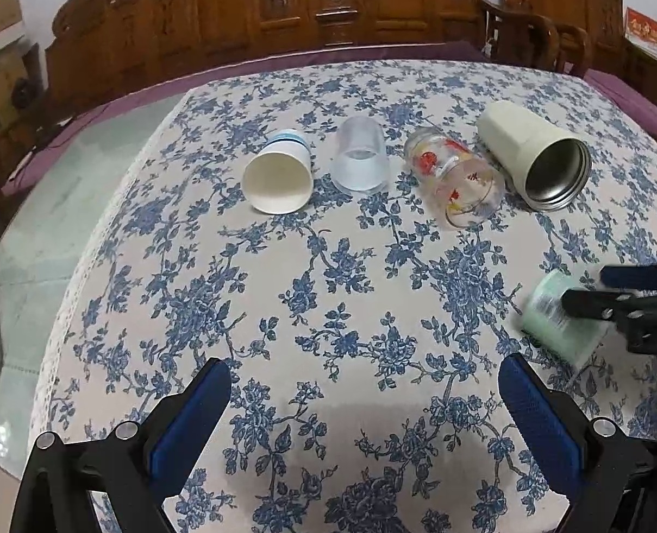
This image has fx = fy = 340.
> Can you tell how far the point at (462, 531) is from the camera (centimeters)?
14.5 cm
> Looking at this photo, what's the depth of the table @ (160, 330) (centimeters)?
26.4 cm
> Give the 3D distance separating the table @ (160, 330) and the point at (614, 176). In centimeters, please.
58.2 cm
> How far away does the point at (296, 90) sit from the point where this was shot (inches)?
21.6 in
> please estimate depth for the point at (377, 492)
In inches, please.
6.8 in
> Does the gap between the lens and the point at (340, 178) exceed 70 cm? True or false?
false
